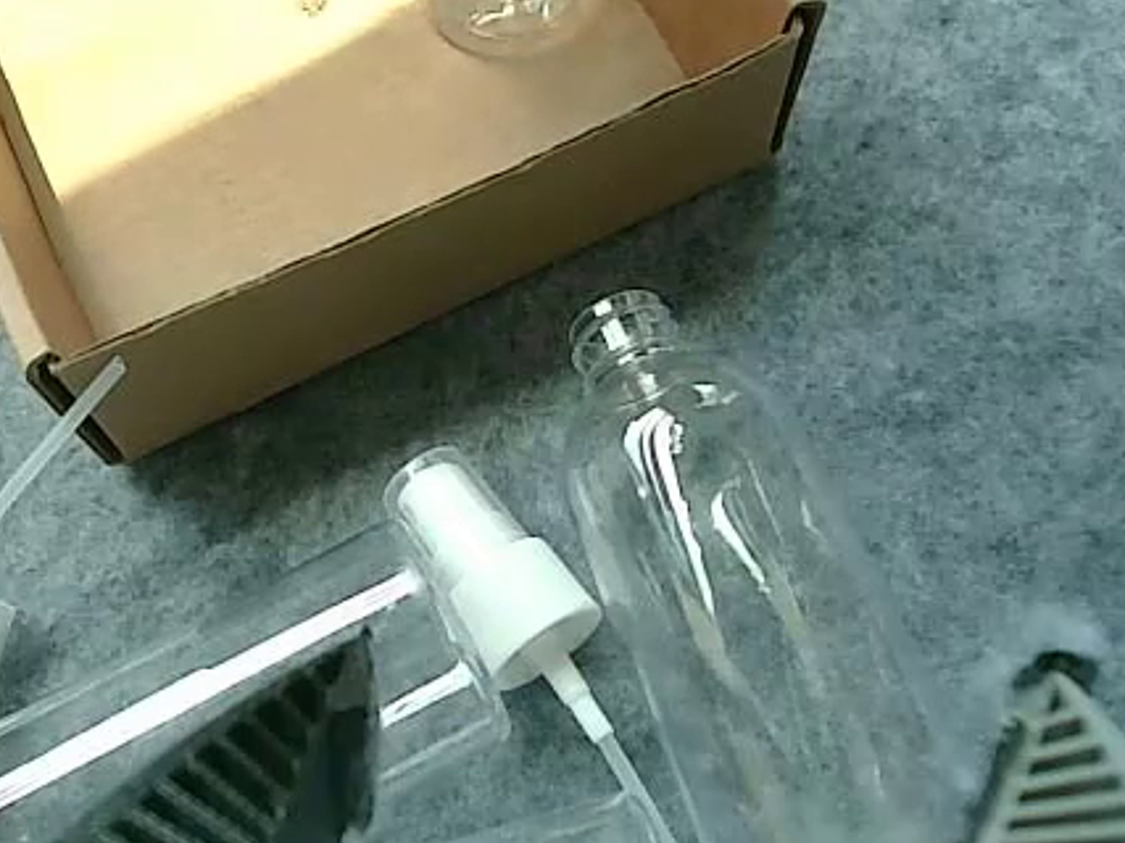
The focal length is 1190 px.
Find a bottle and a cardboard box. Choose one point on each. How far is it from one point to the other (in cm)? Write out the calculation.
Bottle: pixel (741, 604), depth ≈ 21.1 cm
Cardboard box: pixel (227, 164), depth ≈ 26.3 cm
Offset across the image ≈ 13.5 cm
Depth offset = 26.3 - 21.1 = 5.2 cm
Total distance = √(offset across the image² + depth offset²) = √(13.5² + 5.2²) = 14.5 cm
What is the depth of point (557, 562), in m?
0.20
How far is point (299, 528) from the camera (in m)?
0.23
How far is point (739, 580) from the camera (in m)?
0.21
